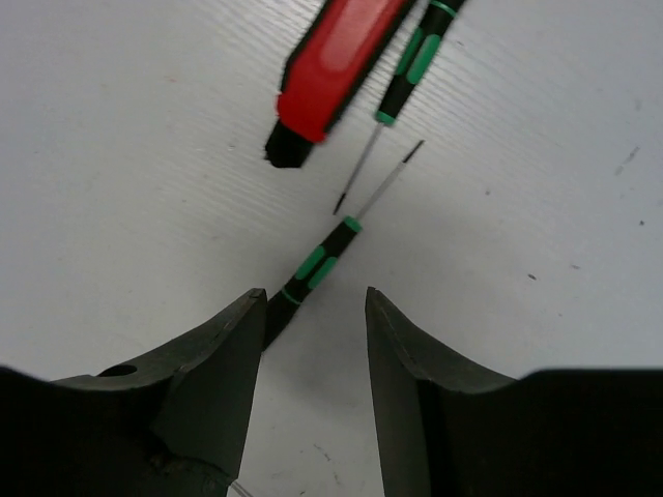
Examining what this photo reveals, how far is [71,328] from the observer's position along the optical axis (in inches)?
9.08

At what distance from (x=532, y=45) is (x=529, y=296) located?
120 mm

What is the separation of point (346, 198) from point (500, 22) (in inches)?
3.99

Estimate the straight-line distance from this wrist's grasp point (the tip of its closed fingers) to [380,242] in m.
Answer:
0.068

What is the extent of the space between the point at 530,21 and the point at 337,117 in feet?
0.302

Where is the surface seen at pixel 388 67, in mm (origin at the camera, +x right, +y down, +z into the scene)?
(26, -83, 180)

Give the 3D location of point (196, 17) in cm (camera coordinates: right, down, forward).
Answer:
(-6.0, -10.5, 17.7)

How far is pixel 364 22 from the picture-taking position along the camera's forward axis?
0.524 feet

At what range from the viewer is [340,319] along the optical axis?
0.220 metres

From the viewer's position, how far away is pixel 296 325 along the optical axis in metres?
0.223

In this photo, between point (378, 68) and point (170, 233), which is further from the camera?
point (170, 233)

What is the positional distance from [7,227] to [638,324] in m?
0.340

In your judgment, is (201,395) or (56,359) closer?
(201,395)

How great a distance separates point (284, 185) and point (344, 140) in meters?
0.036

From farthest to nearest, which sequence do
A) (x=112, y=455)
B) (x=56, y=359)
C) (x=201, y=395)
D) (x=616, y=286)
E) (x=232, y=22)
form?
(x=56, y=359)
(x=616, y=286)
(x=232, y=22)
(x=201, y=395)
(x=112, y=455)

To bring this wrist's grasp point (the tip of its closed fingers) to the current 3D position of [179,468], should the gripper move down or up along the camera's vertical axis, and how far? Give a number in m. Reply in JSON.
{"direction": "down", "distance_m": 0.021}

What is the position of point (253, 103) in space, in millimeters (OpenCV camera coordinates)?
(-36, -70, 188)

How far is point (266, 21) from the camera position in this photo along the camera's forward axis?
0.177 metres

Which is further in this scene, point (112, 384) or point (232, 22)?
point (232, 22)

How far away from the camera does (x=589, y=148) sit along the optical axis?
0.614 ft

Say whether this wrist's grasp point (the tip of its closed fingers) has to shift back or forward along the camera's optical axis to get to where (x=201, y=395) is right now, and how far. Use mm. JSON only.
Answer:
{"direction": "back", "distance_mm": 73}

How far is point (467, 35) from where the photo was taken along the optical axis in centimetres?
17.5

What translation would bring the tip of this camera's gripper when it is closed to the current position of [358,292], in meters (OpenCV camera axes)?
(0.021, 0.003, 0.066)

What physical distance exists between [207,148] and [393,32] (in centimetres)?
9.9

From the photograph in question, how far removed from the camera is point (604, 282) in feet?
0.679

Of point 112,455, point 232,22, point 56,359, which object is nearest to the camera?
point 112,455

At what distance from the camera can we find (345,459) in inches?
9.86
